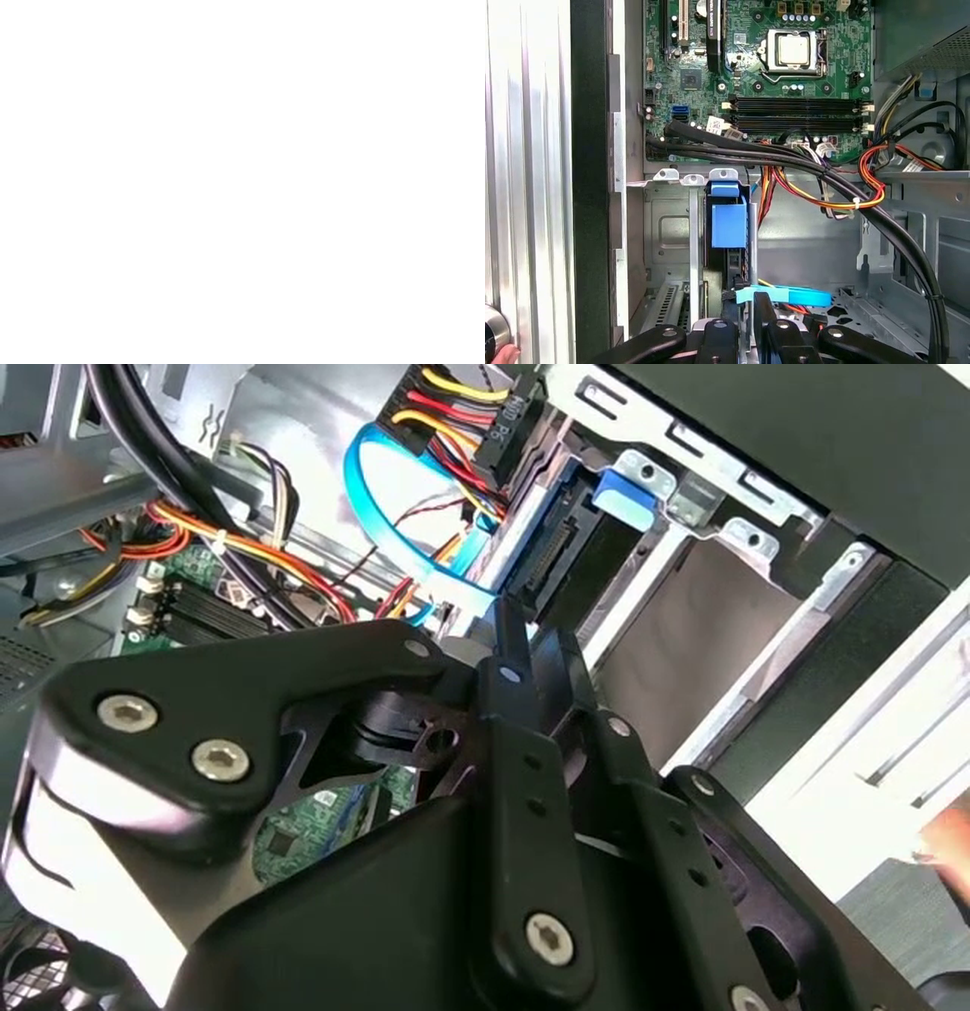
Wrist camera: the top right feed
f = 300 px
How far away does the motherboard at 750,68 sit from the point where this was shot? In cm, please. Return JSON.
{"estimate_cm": 32.0}
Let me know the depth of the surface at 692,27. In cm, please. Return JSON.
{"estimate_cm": 31.5}
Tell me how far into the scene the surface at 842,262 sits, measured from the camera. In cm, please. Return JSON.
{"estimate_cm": 34.9}
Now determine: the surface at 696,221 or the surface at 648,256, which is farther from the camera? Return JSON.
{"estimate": "surface at 648,256"}
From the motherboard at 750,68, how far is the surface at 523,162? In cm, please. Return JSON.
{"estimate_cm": 26.8}
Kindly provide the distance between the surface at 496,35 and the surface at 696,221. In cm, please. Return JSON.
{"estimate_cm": 32.5}
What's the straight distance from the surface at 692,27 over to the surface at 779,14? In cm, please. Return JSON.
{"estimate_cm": 9.3}
